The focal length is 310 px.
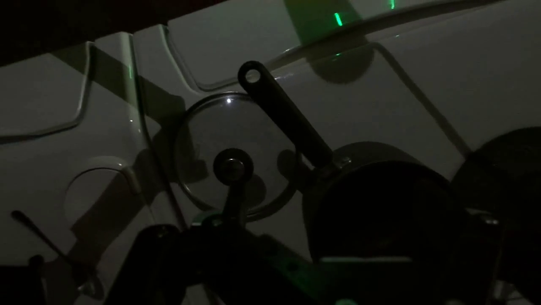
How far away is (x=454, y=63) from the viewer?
42.9 cm

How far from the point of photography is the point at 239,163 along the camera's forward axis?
40.4 cm

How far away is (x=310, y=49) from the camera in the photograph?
45.0 cm

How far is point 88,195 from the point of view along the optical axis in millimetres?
463

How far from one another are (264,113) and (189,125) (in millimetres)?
110

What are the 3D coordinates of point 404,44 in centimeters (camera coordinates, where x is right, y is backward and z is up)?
(18.4, -43.3, 15.3)

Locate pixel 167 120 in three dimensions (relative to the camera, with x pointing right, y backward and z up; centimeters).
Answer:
(-15.6, -46.1, 4.9)

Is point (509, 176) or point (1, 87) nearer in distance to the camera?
point (509, 176)

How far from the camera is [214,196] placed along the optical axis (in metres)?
0.48

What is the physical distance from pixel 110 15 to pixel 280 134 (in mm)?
1252

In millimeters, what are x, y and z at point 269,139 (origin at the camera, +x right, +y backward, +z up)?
(-4, -453, 21)

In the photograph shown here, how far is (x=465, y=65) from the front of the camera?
1.404 ft

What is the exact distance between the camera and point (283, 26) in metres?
0.45

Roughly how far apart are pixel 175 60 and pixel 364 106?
0.964 feet

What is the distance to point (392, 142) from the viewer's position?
45.8 centimetres

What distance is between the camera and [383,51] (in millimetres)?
436

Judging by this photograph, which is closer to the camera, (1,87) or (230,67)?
(230,67)

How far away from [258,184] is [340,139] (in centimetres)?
13.9

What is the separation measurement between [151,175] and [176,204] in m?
0.06

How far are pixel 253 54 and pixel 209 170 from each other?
18.4 cm

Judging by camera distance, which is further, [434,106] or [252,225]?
[252,225]
